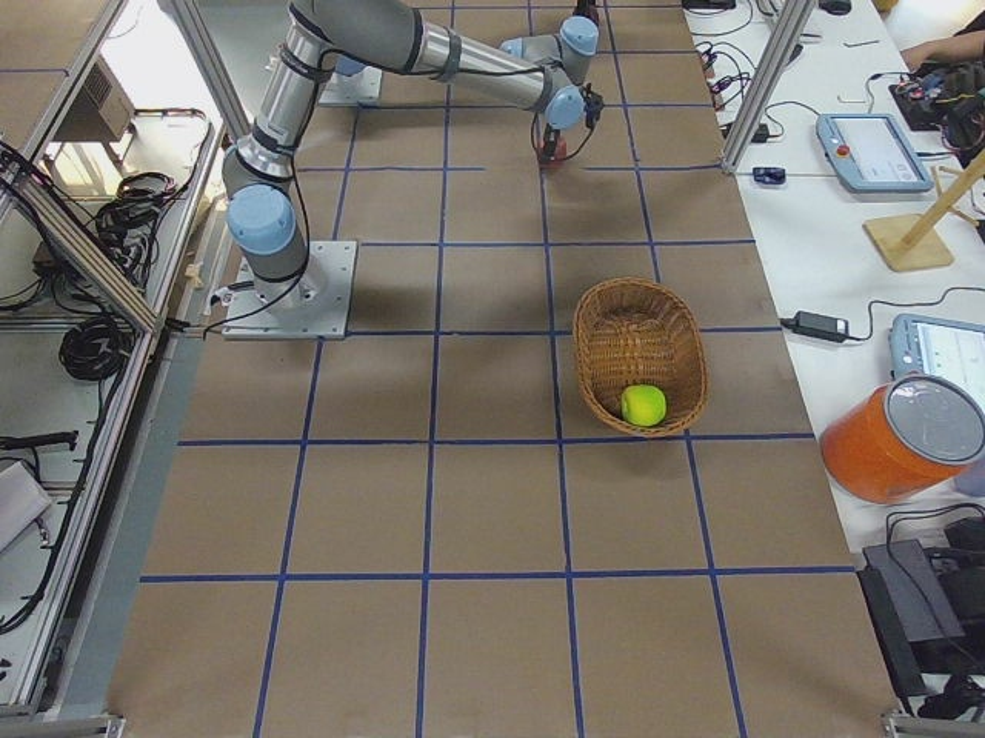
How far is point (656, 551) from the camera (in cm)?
96.0
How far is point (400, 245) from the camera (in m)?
1.302
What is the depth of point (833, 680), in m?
0.865
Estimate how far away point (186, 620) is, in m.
0.913
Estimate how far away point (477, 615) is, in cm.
91.5
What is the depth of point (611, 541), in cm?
97.1
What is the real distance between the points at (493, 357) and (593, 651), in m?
0.554
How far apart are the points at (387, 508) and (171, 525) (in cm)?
37.2
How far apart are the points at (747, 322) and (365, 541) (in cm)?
87.3
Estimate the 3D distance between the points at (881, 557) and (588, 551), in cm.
49.3
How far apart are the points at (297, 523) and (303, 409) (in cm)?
21.9
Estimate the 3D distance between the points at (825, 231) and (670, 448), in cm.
78.1
